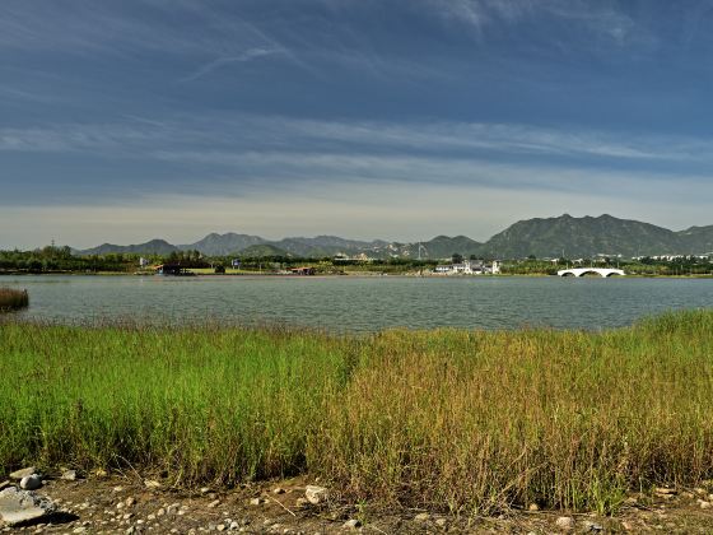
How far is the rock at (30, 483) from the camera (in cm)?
665.6
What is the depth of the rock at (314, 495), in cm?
625.0
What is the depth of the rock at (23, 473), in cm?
700.8
